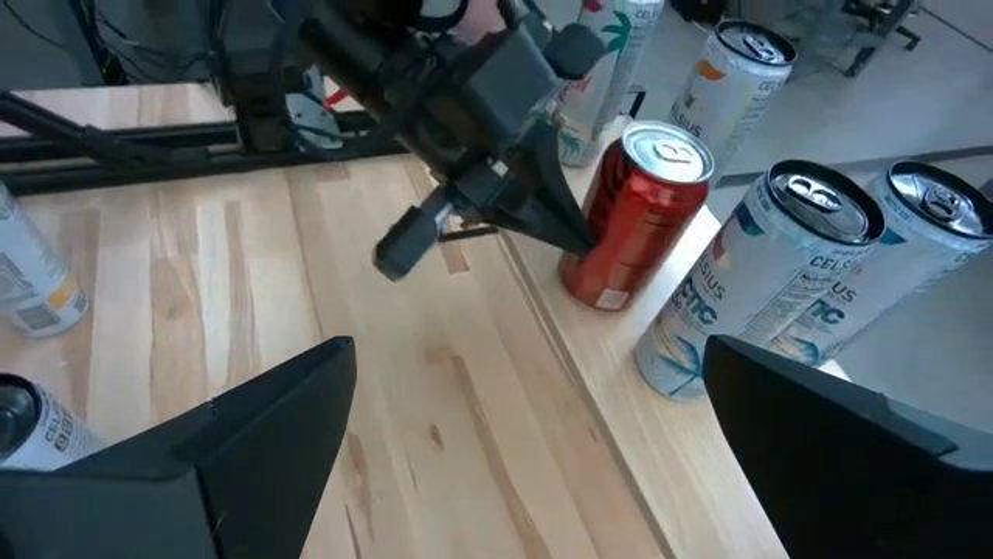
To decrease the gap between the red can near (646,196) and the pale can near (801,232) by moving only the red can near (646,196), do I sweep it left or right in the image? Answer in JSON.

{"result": "right"}

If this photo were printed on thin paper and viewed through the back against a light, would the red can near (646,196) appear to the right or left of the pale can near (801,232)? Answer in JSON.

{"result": "right"}

